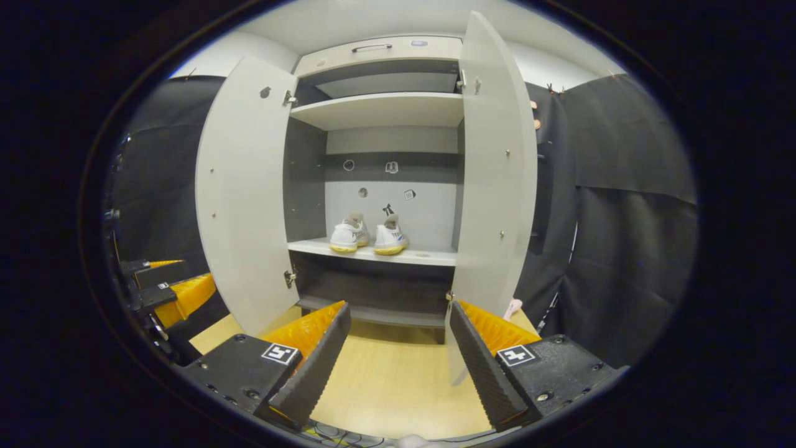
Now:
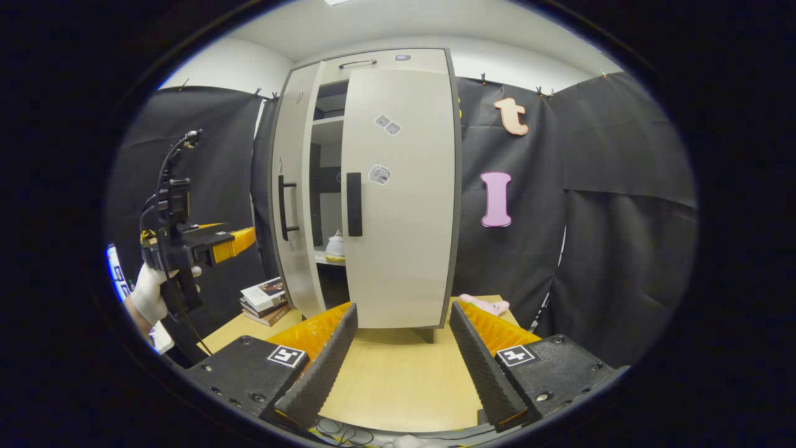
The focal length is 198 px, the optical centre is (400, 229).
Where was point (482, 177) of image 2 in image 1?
hidden
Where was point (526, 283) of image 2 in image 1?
[536, 282]
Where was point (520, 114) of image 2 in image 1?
[533, 110]
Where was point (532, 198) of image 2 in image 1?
[544, 194]
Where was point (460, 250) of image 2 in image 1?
hidden
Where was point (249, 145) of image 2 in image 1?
hidden
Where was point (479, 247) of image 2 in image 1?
hidden
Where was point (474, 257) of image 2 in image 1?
hidden
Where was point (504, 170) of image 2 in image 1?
hidden
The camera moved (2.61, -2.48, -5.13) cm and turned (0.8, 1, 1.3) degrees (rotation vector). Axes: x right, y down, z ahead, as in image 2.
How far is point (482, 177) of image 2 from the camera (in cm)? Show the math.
In image 1: hidden, so can't triangulate
Estimated depth ≈ 95.4 cm
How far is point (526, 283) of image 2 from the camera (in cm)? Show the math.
In image 1: (536, 282)
Lens distortion: too large to triangulate
Estimated depth ≈ 99.2 cm
